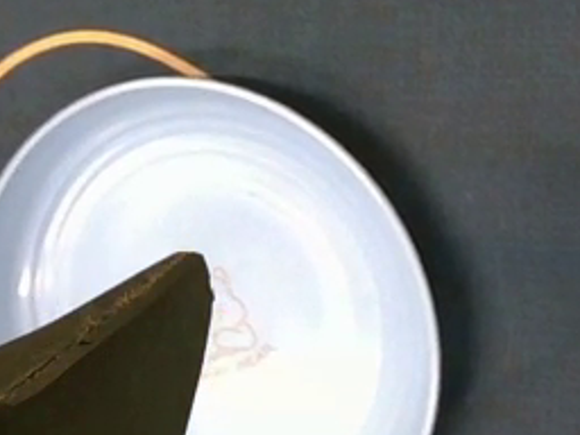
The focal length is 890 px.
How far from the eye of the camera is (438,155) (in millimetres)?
318

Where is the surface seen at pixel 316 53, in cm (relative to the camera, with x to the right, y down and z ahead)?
(1.0, -6.1, 33.0)

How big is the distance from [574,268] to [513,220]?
0.027 meters

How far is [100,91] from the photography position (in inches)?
13.74

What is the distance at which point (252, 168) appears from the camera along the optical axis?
0.345m

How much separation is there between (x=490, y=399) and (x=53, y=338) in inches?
9.76

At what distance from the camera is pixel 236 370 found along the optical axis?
14.50 inches

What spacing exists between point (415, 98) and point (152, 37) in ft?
0.359

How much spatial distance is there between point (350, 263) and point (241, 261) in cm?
4.7

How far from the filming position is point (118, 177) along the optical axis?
0.371 m

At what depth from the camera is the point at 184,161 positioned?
0.358m

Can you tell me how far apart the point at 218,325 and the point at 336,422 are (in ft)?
0.202

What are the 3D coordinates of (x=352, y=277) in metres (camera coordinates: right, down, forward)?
(0.024, 0.022, 0.336)

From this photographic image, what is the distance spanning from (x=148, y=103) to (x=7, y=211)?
78 mm

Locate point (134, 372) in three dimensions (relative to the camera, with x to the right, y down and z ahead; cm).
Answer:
(-1.9, 2.0, 12.0)

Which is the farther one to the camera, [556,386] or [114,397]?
[556,386]

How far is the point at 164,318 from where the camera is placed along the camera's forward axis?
0.435 ft

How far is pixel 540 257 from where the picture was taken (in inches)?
12.22

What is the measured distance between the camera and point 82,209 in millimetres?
380
